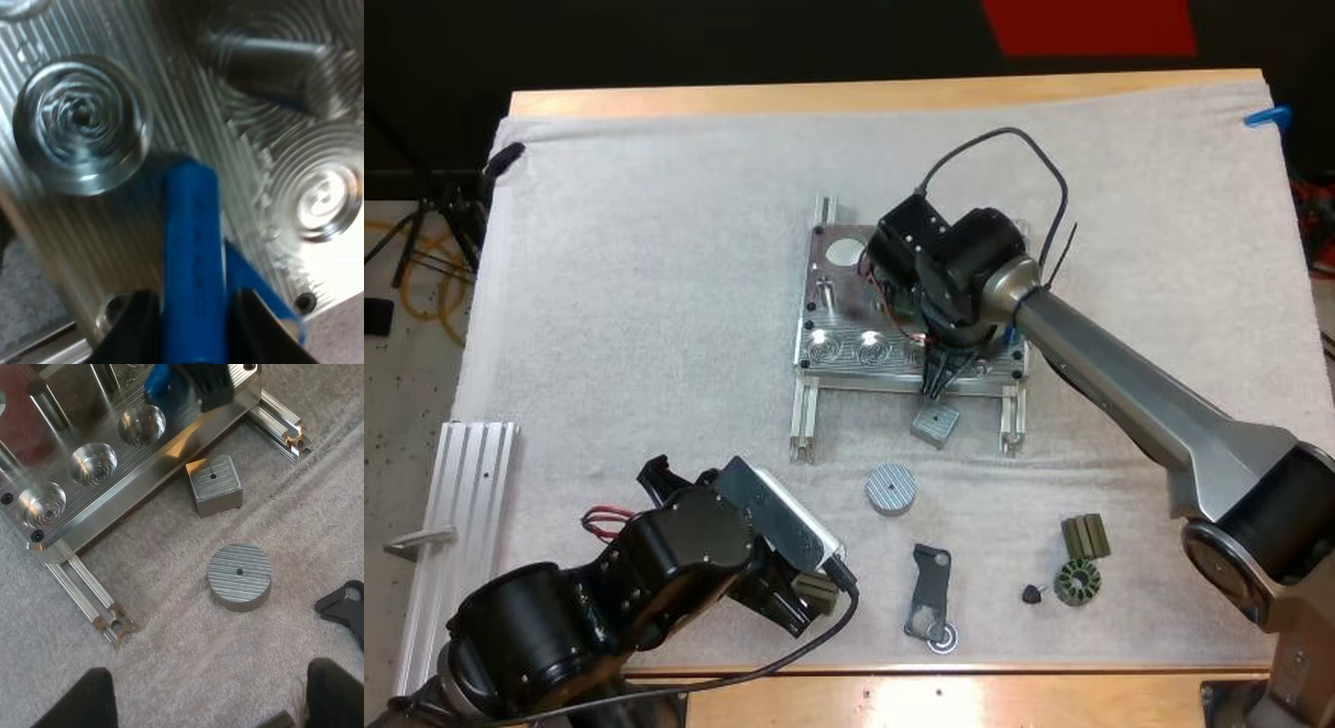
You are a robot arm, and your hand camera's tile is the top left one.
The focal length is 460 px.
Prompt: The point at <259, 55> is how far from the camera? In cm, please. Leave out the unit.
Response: 12.9

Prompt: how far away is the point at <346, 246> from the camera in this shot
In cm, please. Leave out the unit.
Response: 18.3

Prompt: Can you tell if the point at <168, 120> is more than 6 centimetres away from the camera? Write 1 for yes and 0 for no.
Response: 1

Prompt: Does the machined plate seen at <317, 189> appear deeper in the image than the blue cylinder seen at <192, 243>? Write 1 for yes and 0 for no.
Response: 1

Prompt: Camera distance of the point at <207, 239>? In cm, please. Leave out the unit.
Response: 11.5

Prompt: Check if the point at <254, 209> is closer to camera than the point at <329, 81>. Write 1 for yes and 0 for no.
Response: 0

